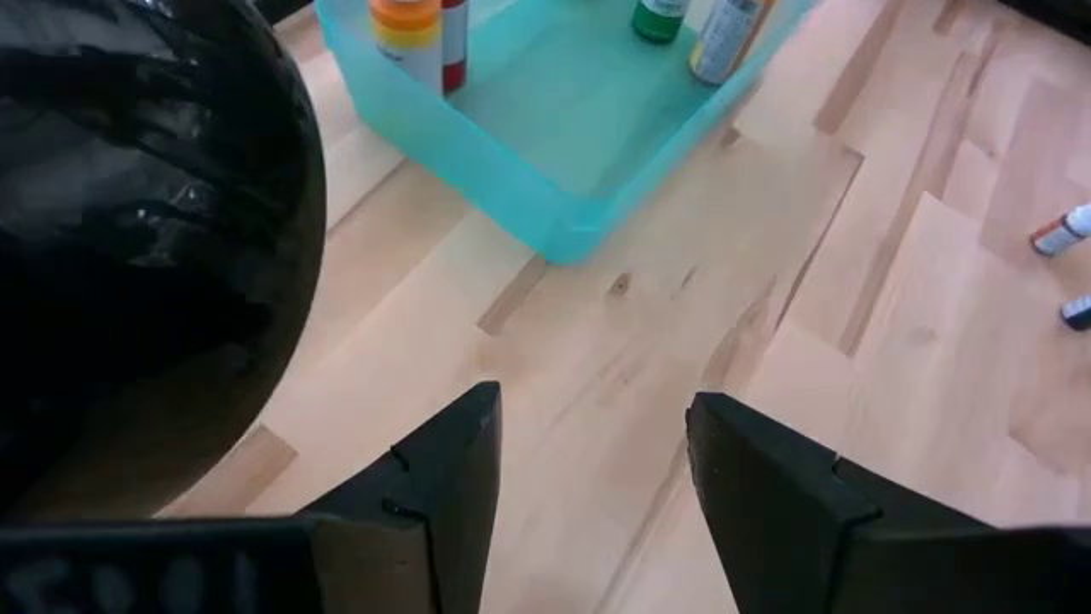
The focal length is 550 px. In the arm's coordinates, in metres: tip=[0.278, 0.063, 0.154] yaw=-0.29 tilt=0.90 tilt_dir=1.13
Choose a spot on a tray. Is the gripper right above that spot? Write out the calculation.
Tray: pixel (582, 111)
Going straight down, the gripper lands at: (510, 534)
Gap right in the picture: about 0.034 m
Gap up in the picture: about 0.252 m
Picture right, in the arm's axes = (cos(yaw), sin(yaw)) = (cos(-0.29), sin(-0.29)) = (0.958, -0.286)
Picture up, in the arm's axes = (-sin(yaw), cos(yaw)) = (0.286, 0.958)
Move = gap right * picture right + gap up * picture up = 0.034 * (0.958, -0.286) + 0.252 * (0.286, 0.958) = (0.105, 0.232) m
Goal = tip + move = (0.278, 0.063) + (0.105, 0.232) = (0.383, 0.295) m
Distance to move = sqrt(0.105^2 + 0.232^2) = 0.255 m
Lined up (within 0.02 m)? 0.255 >= 0.02, so no
